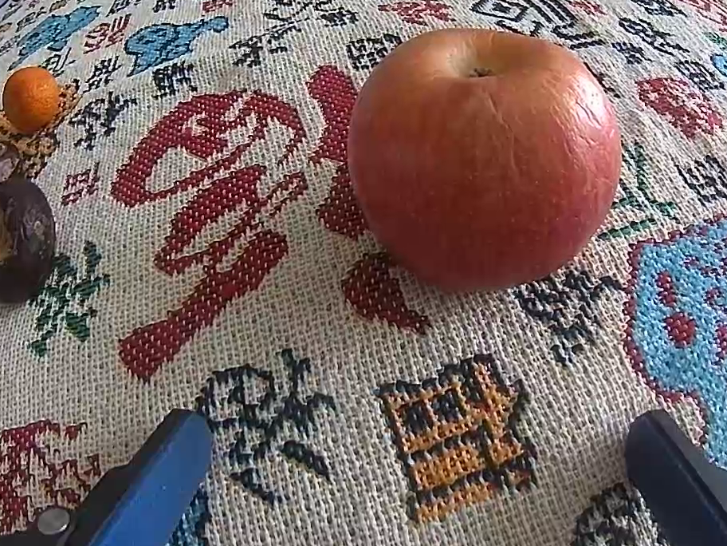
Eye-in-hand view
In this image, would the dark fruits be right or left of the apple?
left
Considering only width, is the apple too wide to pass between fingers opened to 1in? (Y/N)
Y
